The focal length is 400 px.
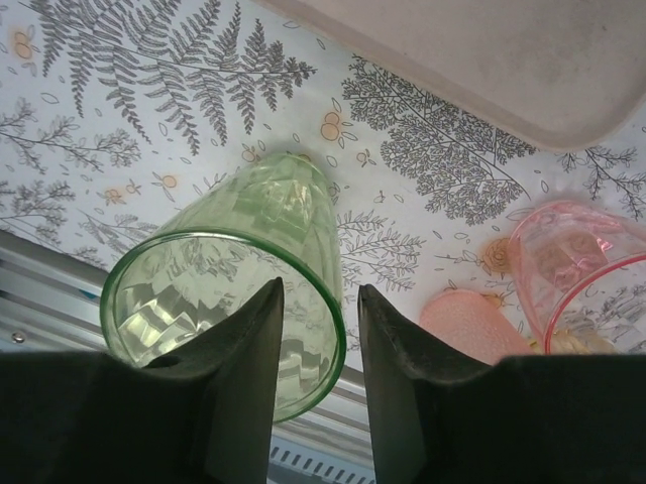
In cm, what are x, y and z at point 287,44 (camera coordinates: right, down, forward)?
(-2.1, -10.7, 21.7)

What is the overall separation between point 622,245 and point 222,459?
18.4cm

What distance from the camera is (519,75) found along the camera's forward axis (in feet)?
0.695

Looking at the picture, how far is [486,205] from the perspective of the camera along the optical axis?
0.249 metres

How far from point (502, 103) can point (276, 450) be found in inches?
13.39

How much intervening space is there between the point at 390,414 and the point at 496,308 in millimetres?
211

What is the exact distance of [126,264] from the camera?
122mm

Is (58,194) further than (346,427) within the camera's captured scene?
No

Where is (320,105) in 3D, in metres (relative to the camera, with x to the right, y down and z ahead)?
(-0.003, -0.078, 0.229)

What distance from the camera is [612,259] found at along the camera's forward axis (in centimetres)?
16.7

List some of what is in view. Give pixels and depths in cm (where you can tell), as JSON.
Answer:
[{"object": "green glass", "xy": [217, 292]}, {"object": "tray", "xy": [485, 61], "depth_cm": 21.0}]

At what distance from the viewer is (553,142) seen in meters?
0.226

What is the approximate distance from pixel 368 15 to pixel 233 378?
0.200m

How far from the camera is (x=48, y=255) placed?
0.291 meters

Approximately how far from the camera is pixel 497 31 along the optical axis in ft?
0.669

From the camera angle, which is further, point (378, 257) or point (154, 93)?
point (378, 257)

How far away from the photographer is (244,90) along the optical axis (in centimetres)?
22.9

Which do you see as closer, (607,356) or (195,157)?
(607,356)
